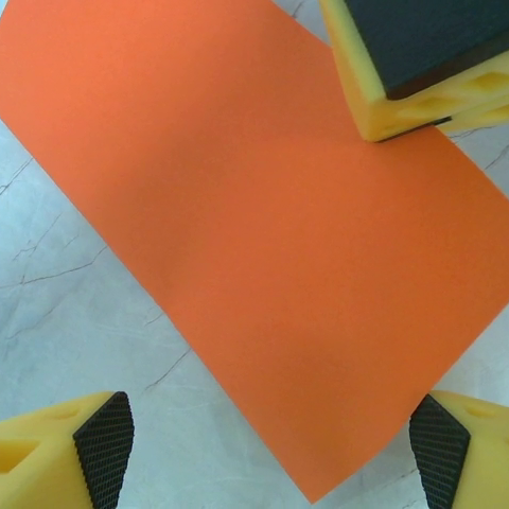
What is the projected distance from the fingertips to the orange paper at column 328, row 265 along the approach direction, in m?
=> Roughly 0.034 m ahead of the tips.
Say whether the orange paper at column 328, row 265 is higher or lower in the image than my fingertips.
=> In the image, the orange paper at column 328, row 265 appears higher than the fingertips.
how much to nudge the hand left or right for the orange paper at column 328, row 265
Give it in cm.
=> I'd say 1.6 cm to the right.
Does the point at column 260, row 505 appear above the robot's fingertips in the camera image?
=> No.
